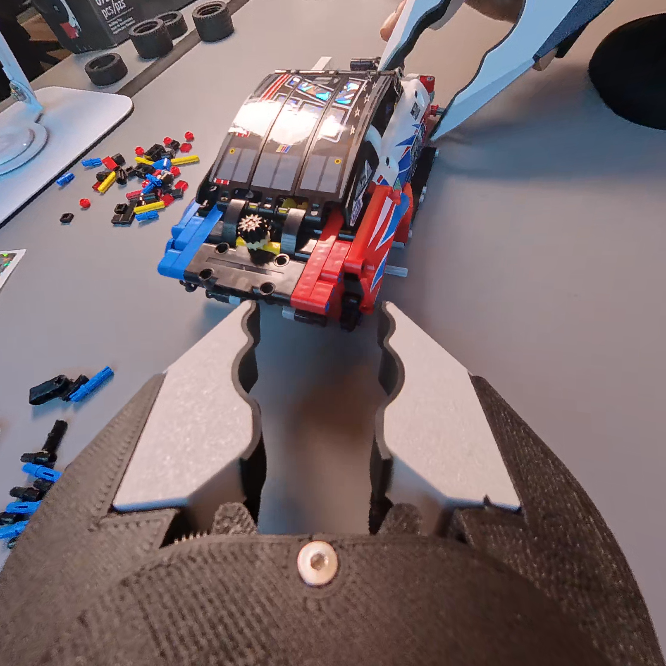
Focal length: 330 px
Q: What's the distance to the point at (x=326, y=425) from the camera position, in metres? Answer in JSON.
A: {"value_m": 0.161}
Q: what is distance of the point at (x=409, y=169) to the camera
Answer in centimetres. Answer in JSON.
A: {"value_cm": 20.2}
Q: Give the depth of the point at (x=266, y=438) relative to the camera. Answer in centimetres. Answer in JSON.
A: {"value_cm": 16.1}
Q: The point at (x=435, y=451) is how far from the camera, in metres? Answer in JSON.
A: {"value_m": 0.072}
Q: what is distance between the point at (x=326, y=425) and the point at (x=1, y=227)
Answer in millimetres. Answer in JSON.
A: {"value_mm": 319}
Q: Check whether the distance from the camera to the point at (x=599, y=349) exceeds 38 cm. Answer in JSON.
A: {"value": false}
